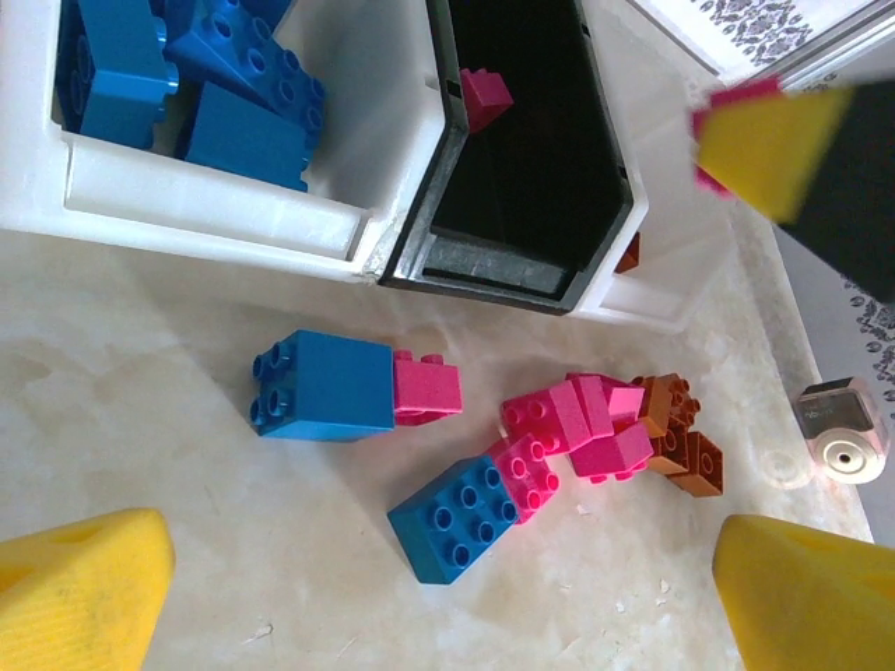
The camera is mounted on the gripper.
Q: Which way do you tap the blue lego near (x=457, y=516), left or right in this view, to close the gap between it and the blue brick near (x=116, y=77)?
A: left
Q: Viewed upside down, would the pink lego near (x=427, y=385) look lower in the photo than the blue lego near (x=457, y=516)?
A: yes
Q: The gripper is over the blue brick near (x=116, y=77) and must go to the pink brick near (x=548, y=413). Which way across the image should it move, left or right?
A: right
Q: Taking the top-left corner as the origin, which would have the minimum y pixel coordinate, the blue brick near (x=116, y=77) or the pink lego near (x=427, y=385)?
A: the blue brick
